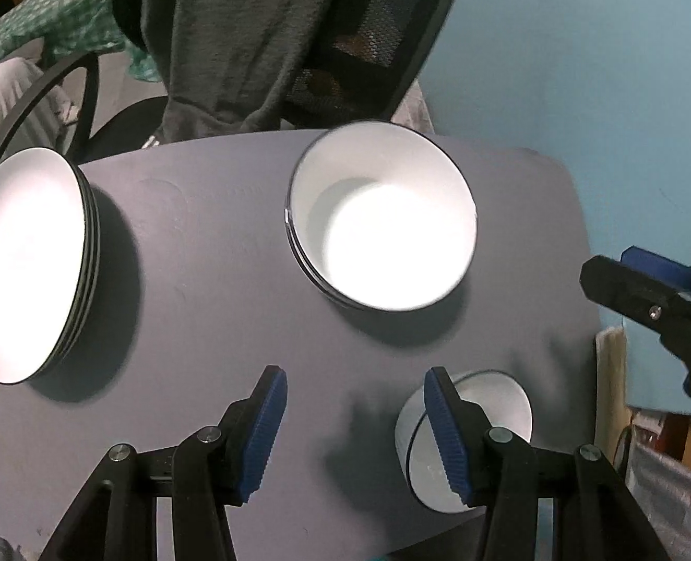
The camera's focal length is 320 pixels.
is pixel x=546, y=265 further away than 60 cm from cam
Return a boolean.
False
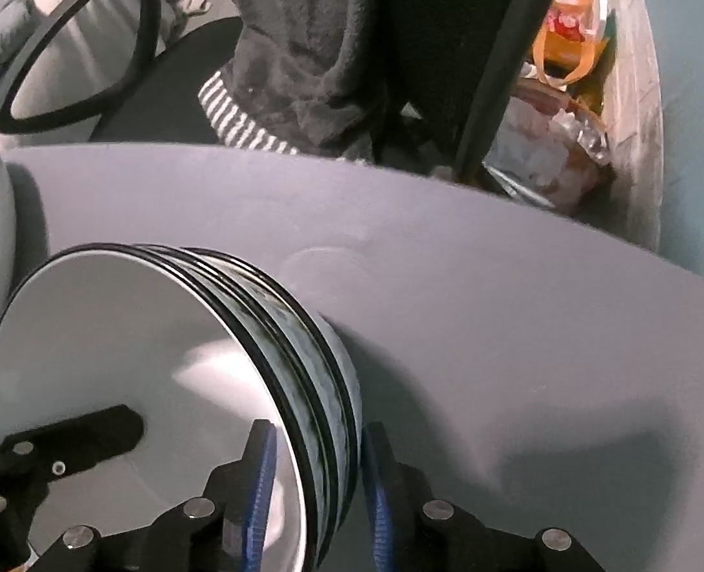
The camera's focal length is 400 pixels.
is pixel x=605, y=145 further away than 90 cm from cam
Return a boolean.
False
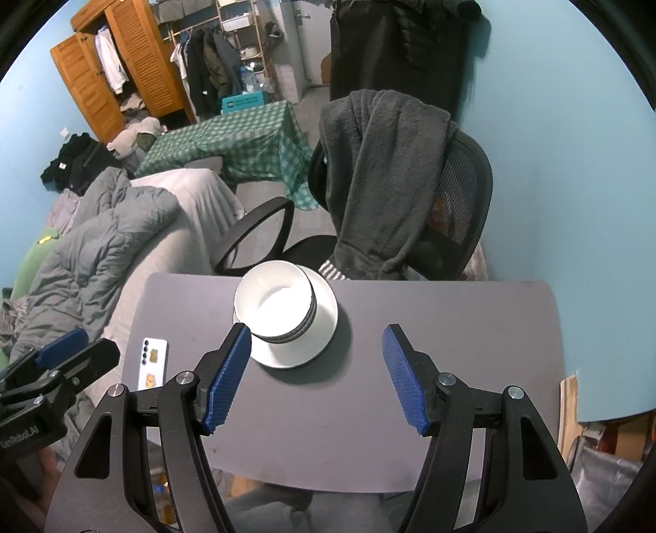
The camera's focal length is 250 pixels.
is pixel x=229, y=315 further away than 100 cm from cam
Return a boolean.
False
